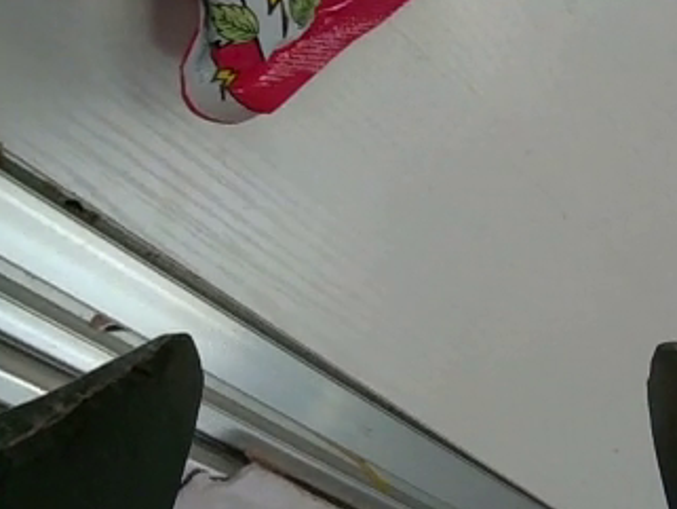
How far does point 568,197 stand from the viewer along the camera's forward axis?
0.897 ft

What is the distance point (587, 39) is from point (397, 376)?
127 millimetres

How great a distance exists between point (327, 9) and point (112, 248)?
8.7 cm

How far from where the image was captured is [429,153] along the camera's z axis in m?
0.25

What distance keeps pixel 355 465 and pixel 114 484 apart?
19.4 centimetres

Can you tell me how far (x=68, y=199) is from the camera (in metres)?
0.22

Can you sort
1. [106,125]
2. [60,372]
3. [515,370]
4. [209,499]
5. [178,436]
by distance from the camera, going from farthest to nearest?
[515,370] → [209,499] → [60,372] → [106,125] → [178,436]

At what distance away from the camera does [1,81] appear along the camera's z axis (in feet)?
0.67

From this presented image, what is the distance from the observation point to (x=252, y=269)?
247 mm

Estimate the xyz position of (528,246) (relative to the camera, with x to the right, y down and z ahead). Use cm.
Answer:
(6.5, -0.3, 27.7)

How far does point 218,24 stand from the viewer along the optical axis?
19.3 centimetres

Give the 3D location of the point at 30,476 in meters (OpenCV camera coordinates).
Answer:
(-0.034, 0.025, 0.097)

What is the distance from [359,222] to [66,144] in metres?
0.08

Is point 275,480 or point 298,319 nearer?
point 298,319

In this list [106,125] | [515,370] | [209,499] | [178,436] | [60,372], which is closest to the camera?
[178,436]

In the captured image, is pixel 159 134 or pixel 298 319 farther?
pixel 298 319

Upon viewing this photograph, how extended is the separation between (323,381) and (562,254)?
9.3 cm

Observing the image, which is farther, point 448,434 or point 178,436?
point 448,434

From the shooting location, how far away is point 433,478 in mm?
317

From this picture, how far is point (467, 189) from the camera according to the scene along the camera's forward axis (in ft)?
0.85

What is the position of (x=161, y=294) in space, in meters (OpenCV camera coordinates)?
(-0.050, 0.012, 0.246)

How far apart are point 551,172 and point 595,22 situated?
49 millimetres

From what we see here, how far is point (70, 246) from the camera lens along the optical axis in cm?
23.1
